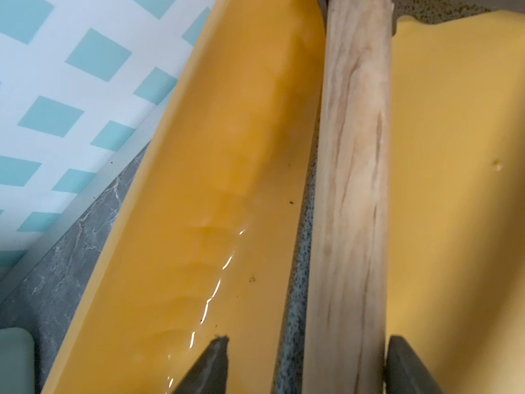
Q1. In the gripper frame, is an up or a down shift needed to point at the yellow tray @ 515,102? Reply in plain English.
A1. In the end effector's frame, the vertical direction toward the yellow tray @ 515,102 is up.

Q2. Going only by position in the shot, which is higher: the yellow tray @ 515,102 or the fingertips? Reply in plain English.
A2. In the shot, the yellow tray @ 515,102 appears higher than the fingertips.

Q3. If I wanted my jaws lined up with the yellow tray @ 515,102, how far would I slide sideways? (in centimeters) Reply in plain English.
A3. Centering the tool tip on the yellow tray @ 515,102 calls for a sideways translation of 9.7 cm right.

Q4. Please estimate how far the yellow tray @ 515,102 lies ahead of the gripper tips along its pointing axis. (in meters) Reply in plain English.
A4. The axial distance from the jaws to the yellow tray @ 515,102 is 0.079 m.

